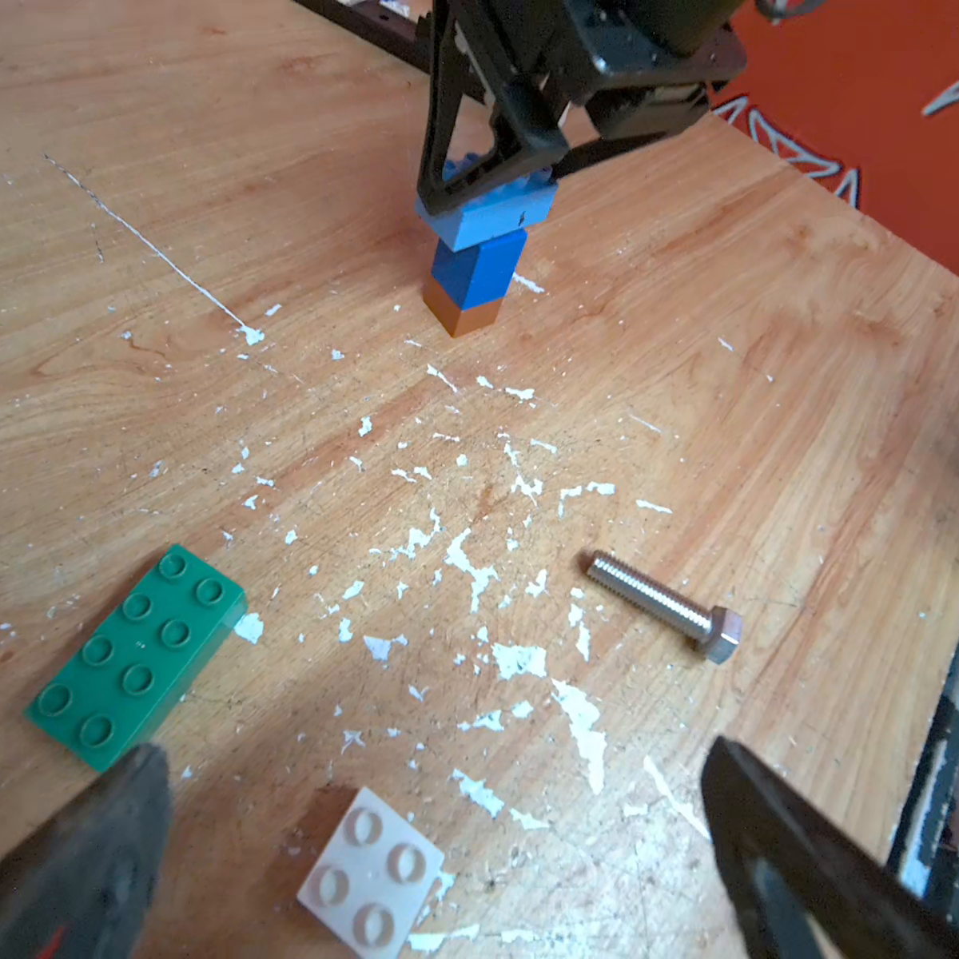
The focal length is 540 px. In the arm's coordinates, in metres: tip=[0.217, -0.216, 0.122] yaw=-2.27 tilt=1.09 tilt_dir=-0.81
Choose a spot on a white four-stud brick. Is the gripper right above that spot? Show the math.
White four-stud brick: pixel (372, 871)
Spot straight below the gripper: (374, 807)
Offset right in the picture: about 0.001 m
Offset up in the picture: about -0.015 m
Picture right, in the arm's axes = (cos(yaw), sin(yaw)) = (cos(-2.27), sin(-2.27)) = (-0.644, -0.765)
Picture up, in the arm's axes = (-sin(yaw), cos(yaw)) = (0.765, -0.644)
Move = offset right * picture right + offset up * picture up = 0.001 * (-0.644, -0.765) + (-0.015) * (0.765, -0.644) = (-0.012, 0.009) m
New position = tip + move = (0.217, -0.216) + (-0.012, 0.009) = (0.205, -0.207) m
Length of the move = sqrt((-0.012)^2 + 0.009^2) = 0.015 m
Lined up (within 0.02 m)? 0.015 < 0.02, so yes
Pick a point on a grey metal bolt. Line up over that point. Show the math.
Grey metal bolt: pixel (662, 607)
Spot straight below the gripper: (374, 807)
Offset right in the picture: about 0.122 m
Offset up in the picture: about 0.071 m
Picture right, in the arm's axes = (cos(yaw), sin(yaw)) = (cos(-2.27), sin(-2.27)) = (-0.644, -0.765)
Picture up, in the arm's axes = (-sin(yaw), cos(yaw)) = (0.765, -0.644)
Move = offset right * picture right + offset up * picture up = 0.122 * (-0.644, -0.765) + 0.071 * (0.765, -0.644) = (-0.024, -0.139) m
New position = tip + move = (0.217, -0.216) + (-0.024, -0.139) = (0.193, -0.355) m
Length of the move = sqrt((-0.024)^2 + (-0.139)^2) = 0.141 m
Already lined up (within 0.02 m)? 0.141 >= 0.02, so no
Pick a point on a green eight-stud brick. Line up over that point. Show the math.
Green eight-stud brick: pixel (138, 655)
Spot straight below the gripper: (374, 807)
Offset right in the picture: about -0.080 m
Offset up in the picture: about 0.040 m
Picture right, in the arm's axes = (cos(yaw), sin(yaw)) = (cos(-2.27), sin(-2.27)) = (-0.644, -0.765)
Picture up, in the arm's axes = (-sin(yaw), cos(yaw)) = (0.765, -0.644)
Move = offset right * picture right + offset up * picture up = -0.080 * (-0.644, -0.765) + 0.040 * (0.765, -0.644) = (0.082, 0.035) m
New position = tip + move = (0.217, -0.216) + (0.082, 0.035) = (0.299, -0.181) m
Length of the move = sqrt(0.082^2 + 0.035^2) = 0.089 m
Already lined up (within 0.02 m)? 0.089 >= 0.02, so no
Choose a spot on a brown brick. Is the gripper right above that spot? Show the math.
Brown brick: pixel (467, 320)
Spot straight below the gripper: (374, 807)
Offset right in the picture: about 0.042 m
Offset up in the picture: about 0.222 m
Picture right, in the arm's axes = (cos(yaw), sin(yaw)) = (cos(-2.27), sin(-2.27)) = (-0.644, -0.765)
Picture up, in the arm's axes = (-sin(yaw), cos(yaw)) = (0.765, -0.644)
Move = offset right * picture right + offset up * picture up = 0.042 * (-0.644, -0.765) + 0.222 * (0.765, -0.644) = (0.143, -0.175) m
New position = tip + move = (0.217, -0.216) + (0.143, -0.175) = (0.360, -0.391) m
Length of the move = sqrt(0.143^2 + (-0.175)^2) = 0.226 m
Lined up (within 0.02 m)? 0.226 >= 0.02, so no
